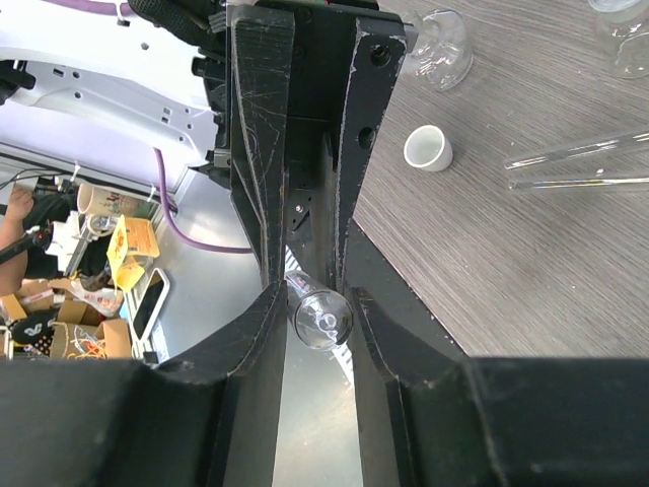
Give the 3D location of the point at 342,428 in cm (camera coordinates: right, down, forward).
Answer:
(1.8, 21.1, 45.1)

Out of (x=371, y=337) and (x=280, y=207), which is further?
(x=280, y=207)

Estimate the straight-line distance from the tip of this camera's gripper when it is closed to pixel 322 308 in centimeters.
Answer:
1.9

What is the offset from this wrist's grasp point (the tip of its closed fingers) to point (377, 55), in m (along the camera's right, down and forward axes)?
(0.023, -0.090, 0.002)

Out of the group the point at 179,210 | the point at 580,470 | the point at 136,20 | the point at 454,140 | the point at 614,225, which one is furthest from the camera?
the point at 179,210

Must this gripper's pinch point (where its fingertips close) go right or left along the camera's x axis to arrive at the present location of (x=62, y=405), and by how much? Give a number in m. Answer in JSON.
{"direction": "left", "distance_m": 0.018}

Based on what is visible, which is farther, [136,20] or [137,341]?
[137,341]

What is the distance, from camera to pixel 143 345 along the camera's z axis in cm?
83.2

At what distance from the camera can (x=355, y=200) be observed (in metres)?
0.17

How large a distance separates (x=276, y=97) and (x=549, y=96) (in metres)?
0.31

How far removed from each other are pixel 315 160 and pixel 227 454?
0.15 metres

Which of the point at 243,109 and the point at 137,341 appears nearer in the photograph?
the point at 243,109

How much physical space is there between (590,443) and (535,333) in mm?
345

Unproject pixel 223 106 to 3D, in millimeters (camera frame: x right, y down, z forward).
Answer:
(-79, -105, 303)

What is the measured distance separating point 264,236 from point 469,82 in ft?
1.15

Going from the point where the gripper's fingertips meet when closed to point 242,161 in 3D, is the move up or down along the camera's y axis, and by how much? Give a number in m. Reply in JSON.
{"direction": "up", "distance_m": 0.057}

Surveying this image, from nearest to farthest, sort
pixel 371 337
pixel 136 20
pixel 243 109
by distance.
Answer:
1. pixel 371 337
2. pixel 243 109
3. pixel 136 20

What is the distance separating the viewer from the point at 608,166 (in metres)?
0.32

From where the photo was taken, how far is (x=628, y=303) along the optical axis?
0.29 metres

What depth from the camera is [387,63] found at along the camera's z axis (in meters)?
0.15

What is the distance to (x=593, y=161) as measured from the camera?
32.4cm

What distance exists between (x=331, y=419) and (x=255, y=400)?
43.0cm

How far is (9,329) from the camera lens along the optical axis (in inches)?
112.00

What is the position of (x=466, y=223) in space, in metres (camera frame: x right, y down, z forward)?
(0.140, -0.019, 0.393)

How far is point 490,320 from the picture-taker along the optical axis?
35.9 cm

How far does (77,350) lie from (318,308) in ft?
10.69

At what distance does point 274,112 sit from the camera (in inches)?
6.10
